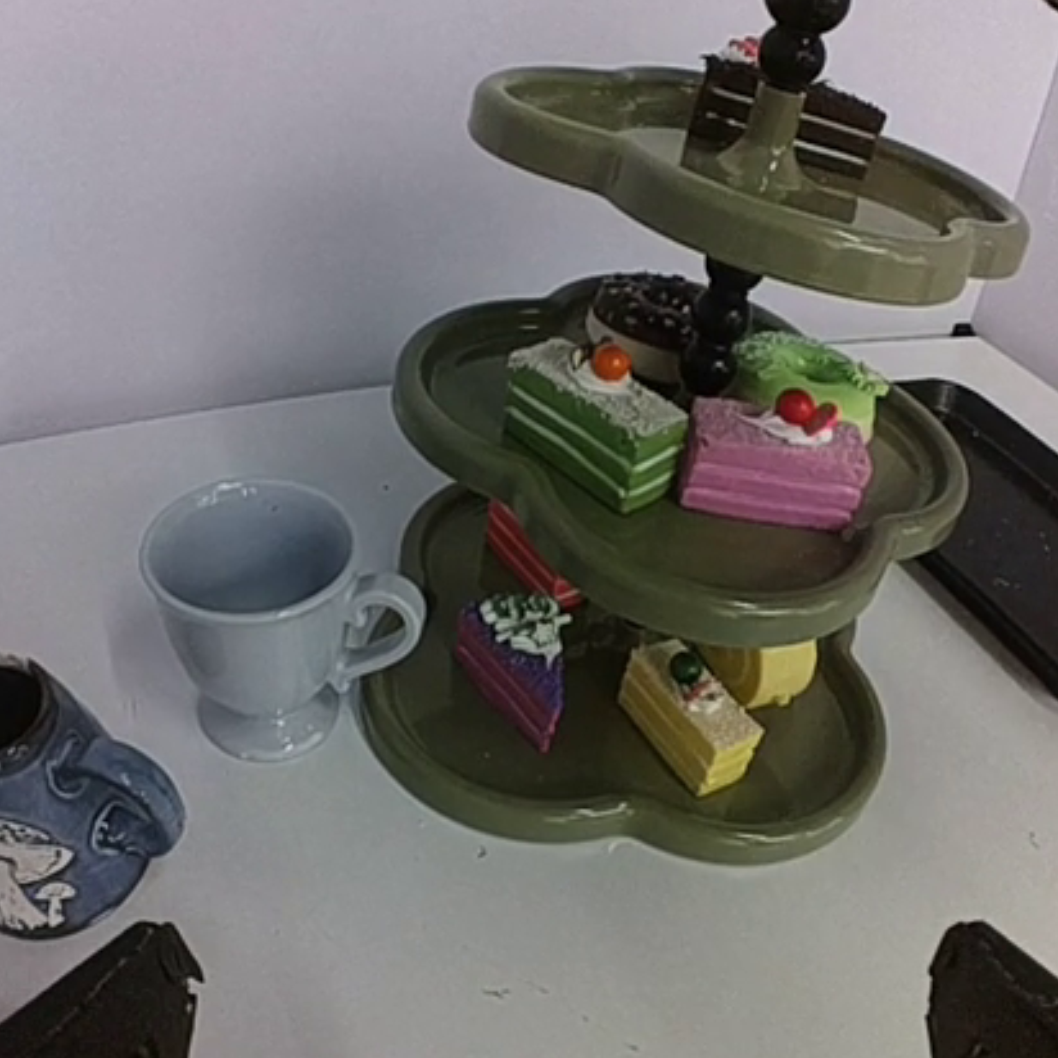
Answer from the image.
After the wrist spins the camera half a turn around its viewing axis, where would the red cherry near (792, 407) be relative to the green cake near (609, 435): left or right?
left
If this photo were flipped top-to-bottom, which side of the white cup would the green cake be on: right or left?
right
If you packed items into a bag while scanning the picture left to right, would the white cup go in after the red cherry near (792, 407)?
no
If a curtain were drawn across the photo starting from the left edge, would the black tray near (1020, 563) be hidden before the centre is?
no
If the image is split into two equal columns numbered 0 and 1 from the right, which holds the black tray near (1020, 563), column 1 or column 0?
column 0
